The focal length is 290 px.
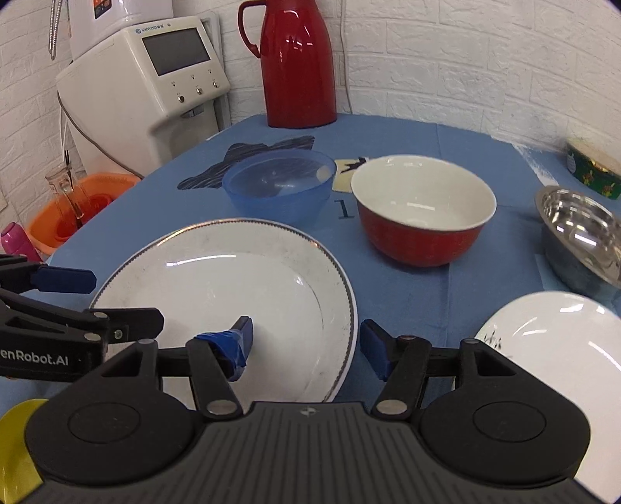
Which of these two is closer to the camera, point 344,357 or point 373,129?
point 344,357

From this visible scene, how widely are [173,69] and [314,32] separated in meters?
0.277

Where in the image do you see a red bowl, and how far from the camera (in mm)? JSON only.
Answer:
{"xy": [423, 217], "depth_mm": 232}

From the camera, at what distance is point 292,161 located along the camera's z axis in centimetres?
28.0

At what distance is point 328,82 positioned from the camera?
0.457m

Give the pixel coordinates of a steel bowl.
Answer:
(578, 233)

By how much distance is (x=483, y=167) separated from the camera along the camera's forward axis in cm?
33.7

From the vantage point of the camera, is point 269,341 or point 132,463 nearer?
point 132,463

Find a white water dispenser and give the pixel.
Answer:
(155,85)

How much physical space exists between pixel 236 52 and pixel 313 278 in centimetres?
61.5

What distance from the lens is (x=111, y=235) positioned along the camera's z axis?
0.273 m

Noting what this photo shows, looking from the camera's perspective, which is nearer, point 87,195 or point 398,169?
point 398,169

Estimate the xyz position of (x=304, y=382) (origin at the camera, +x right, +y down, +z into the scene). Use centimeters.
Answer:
(-0.2, 6.5, 13.6)

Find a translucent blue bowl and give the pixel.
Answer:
(280, 190)

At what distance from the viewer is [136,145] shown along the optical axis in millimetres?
505

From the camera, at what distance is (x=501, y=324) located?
0.129 metres

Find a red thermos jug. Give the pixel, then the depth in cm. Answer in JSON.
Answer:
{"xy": [297, 66], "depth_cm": 42.4}

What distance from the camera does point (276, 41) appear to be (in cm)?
40.2

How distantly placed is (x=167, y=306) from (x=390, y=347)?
15.6cm

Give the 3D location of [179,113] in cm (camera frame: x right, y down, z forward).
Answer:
(-24.9, -26.8, 47.0)

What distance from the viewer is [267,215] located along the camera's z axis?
228 millimetres

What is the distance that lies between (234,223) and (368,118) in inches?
16.69

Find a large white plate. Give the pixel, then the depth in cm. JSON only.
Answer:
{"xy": [233, 287], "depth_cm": 19.2}
